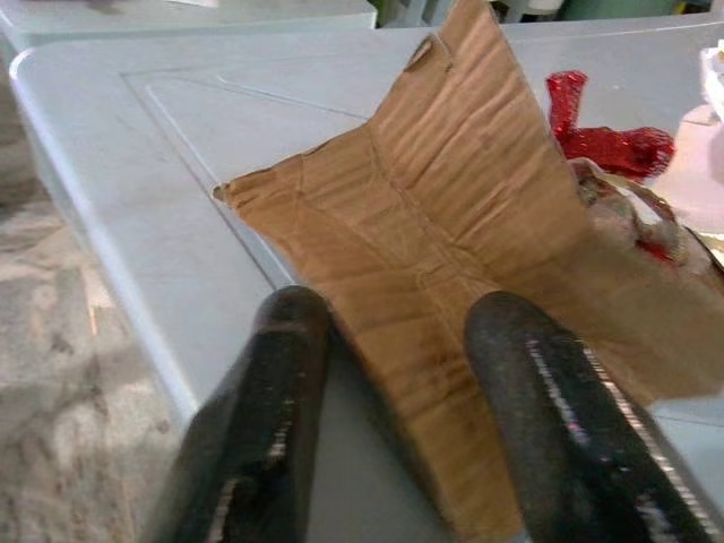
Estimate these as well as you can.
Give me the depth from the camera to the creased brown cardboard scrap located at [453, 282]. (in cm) 12.3 cm.
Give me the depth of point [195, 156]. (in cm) 15.2 cm.
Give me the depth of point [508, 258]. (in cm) 12.0 cm.
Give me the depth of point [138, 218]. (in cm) 12.6 cm.
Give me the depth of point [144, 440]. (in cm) 77.1 cm.
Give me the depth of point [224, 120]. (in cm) 16.7 cm.
